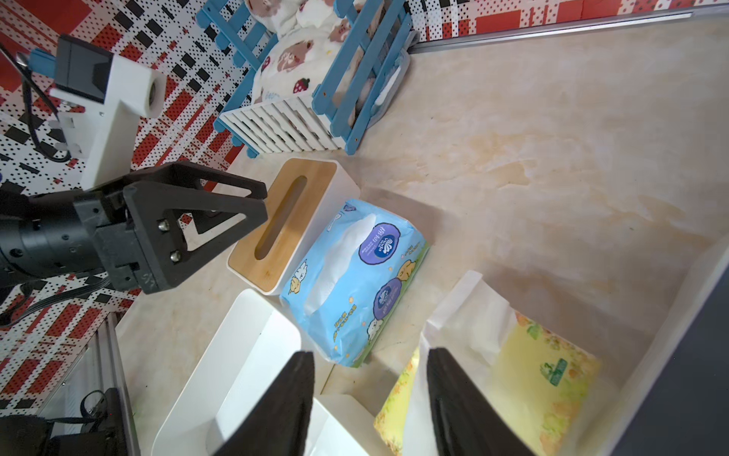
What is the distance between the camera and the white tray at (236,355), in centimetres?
Its depth is about 32.2 centimetres.
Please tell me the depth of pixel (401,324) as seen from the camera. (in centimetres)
Maybe 25.9 centimetres.
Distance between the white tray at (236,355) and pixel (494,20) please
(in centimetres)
59.0 centimetres or so.
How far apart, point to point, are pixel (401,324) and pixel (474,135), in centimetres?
Somewhere around 22.8 centimetres.
